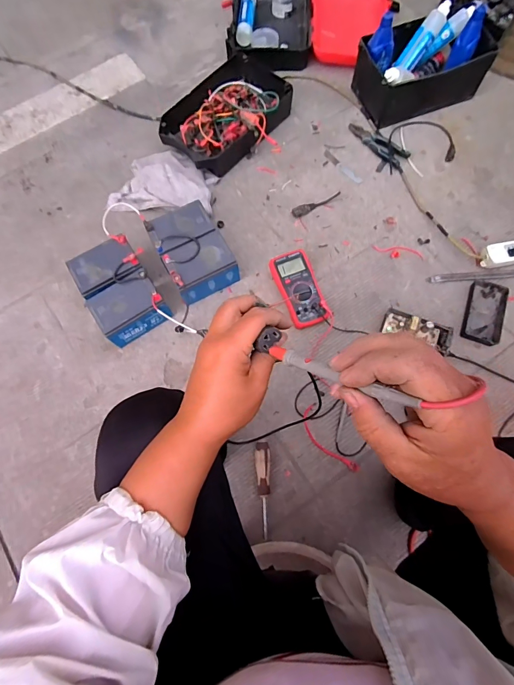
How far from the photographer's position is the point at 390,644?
0.255m

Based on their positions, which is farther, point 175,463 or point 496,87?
point 496,87

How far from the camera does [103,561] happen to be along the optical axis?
24.4 centimetres

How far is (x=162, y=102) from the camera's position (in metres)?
1.087

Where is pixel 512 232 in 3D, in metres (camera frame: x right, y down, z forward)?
(0.654, -0.282, 0.909)

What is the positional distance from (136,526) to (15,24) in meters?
1.754

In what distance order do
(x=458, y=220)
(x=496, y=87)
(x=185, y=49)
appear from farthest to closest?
(x=185, y=49) → (x=496, y=87) → (x=458, y=220)

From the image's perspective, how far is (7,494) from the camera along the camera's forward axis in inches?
29.73

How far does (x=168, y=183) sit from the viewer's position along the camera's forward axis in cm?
91.0

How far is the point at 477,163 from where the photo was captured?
979mm

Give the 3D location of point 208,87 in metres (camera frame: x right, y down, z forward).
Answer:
(-0.139, -0.735, 1.022)

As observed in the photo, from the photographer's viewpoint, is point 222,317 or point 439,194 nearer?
point 222,317

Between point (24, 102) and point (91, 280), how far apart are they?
0.776 m

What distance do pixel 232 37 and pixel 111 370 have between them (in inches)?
41.09

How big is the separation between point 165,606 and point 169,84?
1.332 meters

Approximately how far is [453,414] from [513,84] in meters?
1.326

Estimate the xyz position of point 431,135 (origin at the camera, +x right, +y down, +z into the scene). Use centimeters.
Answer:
(49.7, -59.0, 100.9)

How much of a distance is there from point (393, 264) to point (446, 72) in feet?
1.867

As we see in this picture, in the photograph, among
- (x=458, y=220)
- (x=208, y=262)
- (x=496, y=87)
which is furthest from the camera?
(x=496, y=87)

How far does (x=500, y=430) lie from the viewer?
30.26 inches

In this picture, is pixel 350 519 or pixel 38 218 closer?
pixel 350 519

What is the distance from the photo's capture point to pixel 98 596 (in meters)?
0.244

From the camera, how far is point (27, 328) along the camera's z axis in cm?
87.5
